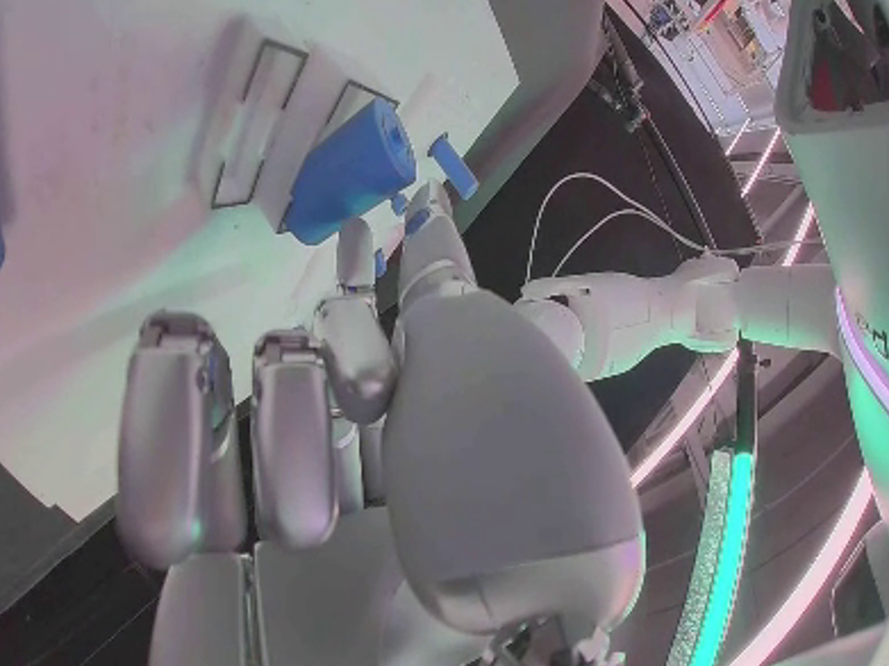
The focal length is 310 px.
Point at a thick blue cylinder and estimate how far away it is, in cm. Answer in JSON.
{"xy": [367, 162], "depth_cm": 10.8}
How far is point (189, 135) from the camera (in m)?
0.079
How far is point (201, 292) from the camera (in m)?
0.138
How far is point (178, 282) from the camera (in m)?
0.120
